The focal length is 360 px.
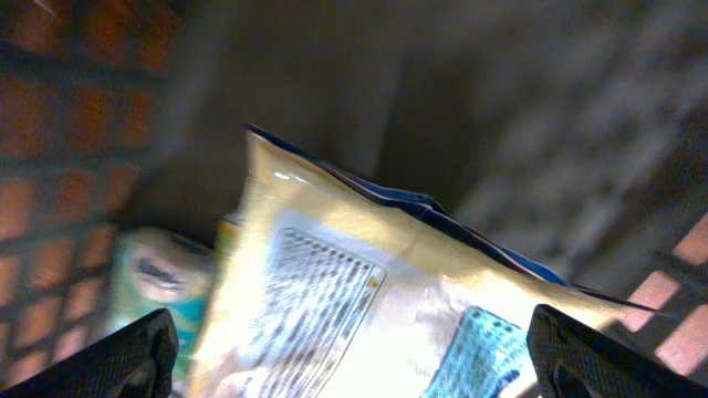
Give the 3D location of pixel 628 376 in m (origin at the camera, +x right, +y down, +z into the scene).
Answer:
(0.048, 0.031, 0.062)

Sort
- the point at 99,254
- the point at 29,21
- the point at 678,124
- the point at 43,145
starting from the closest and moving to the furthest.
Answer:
the point at 29,21, the point at 43,145, the point at 678,124, the point at 99,254

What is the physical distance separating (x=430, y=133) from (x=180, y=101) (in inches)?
4.73

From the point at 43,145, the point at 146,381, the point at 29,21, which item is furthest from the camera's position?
the point at 43,145

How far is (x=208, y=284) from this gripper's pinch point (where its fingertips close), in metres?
0.113

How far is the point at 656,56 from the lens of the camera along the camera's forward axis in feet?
0.471

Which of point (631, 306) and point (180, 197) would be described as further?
point (180, 197)

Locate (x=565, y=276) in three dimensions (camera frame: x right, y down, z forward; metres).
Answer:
(0.104, 0.038, 0.176)

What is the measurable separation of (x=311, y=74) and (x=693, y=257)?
0.175 meters

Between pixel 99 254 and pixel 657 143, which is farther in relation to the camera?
pixel 99 254

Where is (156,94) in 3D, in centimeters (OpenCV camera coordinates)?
(-9.0, -4.8, 16.2)

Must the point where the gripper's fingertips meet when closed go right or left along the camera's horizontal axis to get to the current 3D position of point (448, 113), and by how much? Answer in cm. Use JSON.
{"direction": "right", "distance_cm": 4.3}

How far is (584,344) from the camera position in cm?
7.4

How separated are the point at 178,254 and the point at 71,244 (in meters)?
0.045

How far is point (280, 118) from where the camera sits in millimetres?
173

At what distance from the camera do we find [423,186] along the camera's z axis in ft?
0.568

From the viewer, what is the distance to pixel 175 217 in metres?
0.197

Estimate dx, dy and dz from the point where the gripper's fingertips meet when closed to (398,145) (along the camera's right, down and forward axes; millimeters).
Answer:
(21, -59, 74)

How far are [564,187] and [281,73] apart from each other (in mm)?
141

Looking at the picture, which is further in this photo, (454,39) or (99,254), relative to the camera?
(99,254)

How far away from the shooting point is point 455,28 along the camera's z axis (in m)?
0.151

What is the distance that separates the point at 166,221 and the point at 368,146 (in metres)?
0.120

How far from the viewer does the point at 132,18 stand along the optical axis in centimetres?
13.2

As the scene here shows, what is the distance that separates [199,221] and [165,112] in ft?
0.196

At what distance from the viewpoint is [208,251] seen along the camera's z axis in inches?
7.69

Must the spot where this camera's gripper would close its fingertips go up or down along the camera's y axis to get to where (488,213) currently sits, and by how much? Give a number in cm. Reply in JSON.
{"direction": "up", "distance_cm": 2.7}

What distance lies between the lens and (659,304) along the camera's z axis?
14.4 centimetres
